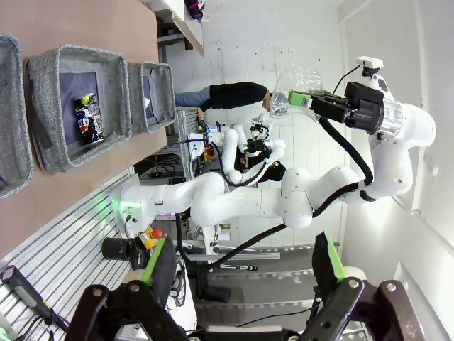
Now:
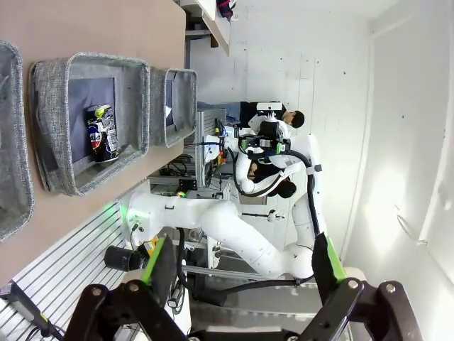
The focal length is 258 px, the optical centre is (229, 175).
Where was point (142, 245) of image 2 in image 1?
[138, 237]
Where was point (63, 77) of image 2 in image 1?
[54, 64]
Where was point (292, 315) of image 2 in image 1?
[299, 302]
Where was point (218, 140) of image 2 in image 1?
[201, 136]
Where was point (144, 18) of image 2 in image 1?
[117, 21]
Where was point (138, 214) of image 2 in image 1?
[130, 205]
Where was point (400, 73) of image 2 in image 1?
[372, 52]
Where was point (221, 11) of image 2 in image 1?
[191, 13]
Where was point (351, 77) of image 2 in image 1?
[326, 63]
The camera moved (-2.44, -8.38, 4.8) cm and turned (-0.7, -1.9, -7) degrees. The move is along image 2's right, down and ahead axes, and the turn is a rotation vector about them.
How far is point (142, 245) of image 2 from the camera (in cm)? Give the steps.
In image 1: (138, 237)
Lens distortion: too large to triangulate
Depth by eye ~ 98.7 cm
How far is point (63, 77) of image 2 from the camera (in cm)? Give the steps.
In image 1: (54, 64)
Lens distortion: too large to triangulate
Depth by eye ~ 27.9 cm
